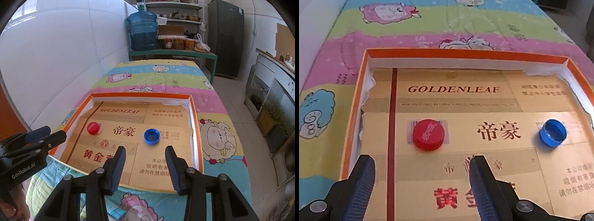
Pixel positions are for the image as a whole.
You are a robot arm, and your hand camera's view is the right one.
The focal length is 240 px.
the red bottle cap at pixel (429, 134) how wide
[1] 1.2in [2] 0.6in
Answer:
1
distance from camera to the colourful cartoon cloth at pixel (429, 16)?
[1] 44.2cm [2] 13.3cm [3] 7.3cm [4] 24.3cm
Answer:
1
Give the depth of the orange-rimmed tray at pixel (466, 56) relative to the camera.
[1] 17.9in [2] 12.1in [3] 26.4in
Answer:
2
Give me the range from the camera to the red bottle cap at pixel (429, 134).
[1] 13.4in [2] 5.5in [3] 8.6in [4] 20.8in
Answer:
3
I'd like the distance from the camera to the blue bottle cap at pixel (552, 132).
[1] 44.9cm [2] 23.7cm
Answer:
2
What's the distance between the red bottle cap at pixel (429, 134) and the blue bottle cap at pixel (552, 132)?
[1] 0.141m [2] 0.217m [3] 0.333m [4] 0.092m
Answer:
1
